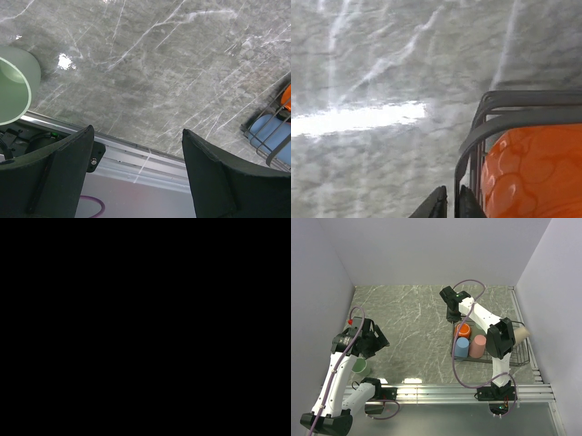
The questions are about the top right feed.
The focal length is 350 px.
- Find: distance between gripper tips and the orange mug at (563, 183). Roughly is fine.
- The orange mug at (563, 183) is 5 centimeters away.
